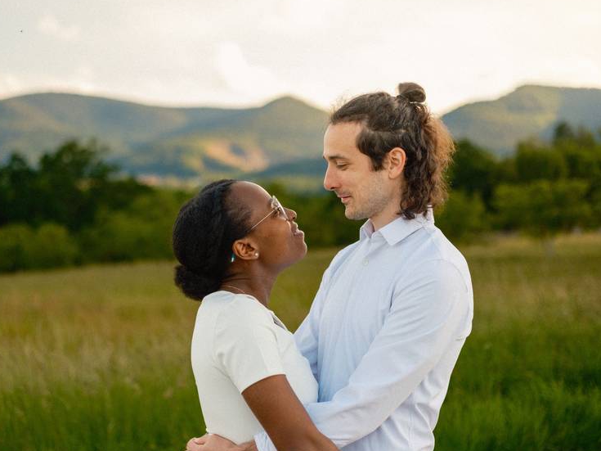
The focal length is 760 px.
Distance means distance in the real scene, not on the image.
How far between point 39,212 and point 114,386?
66.4 m

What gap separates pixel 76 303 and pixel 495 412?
14.3m

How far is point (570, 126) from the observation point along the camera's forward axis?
4693 cm

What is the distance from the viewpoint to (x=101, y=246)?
59.7m

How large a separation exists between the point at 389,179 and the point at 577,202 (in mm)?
28406

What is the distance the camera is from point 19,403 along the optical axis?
5549 millimetres

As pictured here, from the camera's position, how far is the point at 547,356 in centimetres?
689

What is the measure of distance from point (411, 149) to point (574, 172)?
31636 millimetres

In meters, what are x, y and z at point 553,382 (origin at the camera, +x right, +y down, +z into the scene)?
(2.00, 1.24, 6.12)

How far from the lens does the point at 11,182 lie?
7052 cm

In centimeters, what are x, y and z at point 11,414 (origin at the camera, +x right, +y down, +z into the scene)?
(-203, 133, 526)

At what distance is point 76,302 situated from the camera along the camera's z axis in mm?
18251

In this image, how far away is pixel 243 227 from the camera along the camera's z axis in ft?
7.35

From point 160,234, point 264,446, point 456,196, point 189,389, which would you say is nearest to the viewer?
point 264,446

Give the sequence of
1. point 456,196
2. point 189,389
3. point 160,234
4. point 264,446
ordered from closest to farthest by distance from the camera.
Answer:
point 264,446 < point 189,389 < point 456,196 < point 160,234

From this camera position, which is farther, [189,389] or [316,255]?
[316,255]

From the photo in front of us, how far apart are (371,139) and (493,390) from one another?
448cm

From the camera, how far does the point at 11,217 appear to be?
66093 mm

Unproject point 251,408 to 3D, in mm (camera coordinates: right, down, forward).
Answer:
(-134, 496, 2066)

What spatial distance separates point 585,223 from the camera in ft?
89.4

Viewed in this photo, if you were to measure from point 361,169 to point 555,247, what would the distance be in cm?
3023

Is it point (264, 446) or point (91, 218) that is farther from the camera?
point (91, 218)

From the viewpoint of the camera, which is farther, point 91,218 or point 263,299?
point 91,218
